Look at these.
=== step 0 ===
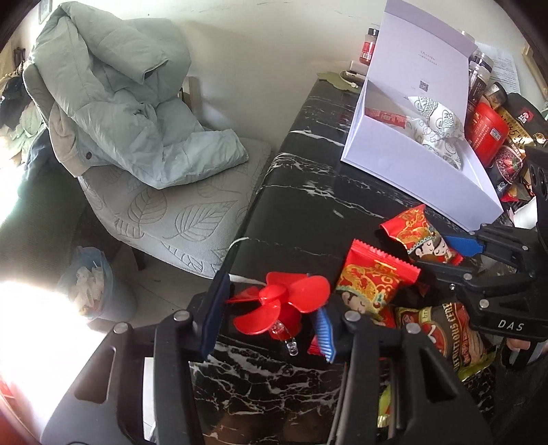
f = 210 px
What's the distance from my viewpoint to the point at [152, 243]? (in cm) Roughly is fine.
45
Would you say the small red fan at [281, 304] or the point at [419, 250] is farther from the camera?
point at [419, 250]
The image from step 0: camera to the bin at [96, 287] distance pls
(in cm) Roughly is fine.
53
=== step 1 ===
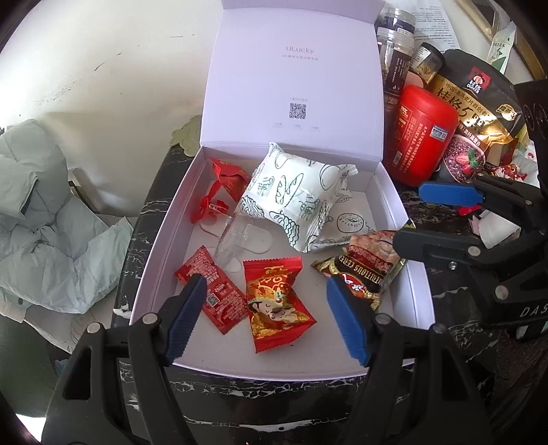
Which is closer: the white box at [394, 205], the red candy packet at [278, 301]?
red candy packet
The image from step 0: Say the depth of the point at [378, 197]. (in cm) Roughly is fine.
19
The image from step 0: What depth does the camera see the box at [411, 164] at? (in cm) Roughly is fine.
17
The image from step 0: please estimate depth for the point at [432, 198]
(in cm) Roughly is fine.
18
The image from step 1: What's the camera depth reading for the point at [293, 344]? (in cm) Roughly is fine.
15
